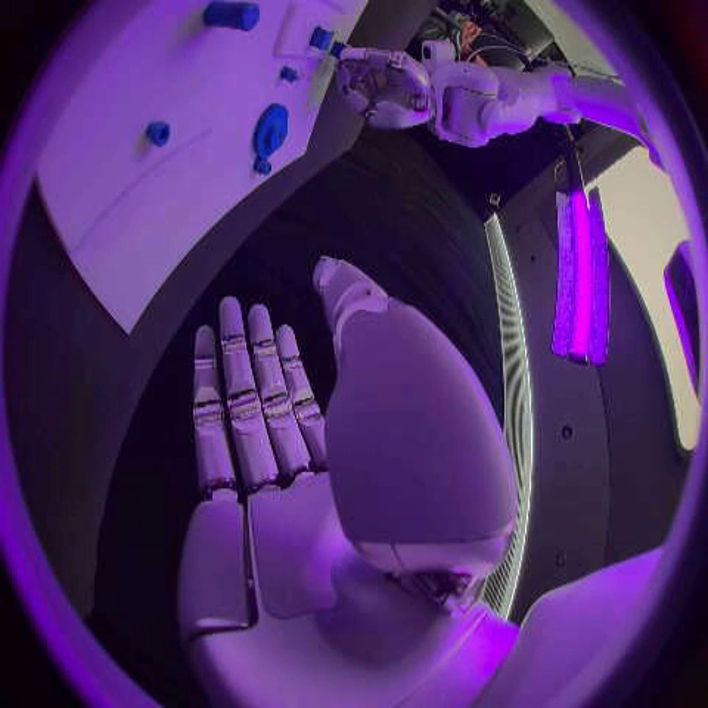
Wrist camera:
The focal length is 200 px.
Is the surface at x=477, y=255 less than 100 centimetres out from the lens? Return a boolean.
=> false
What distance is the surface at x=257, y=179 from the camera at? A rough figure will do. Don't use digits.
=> twenty-four centimetres
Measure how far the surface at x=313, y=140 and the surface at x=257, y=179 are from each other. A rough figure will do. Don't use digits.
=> nineteen centimetres
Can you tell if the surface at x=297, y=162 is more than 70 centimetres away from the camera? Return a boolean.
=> false
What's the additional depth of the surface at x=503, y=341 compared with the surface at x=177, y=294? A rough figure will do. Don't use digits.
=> one hundred six centimetres
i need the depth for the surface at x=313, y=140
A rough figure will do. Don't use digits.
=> thirty-three centimetres
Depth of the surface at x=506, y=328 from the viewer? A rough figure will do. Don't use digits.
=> one hundred twenty-nine centimetres
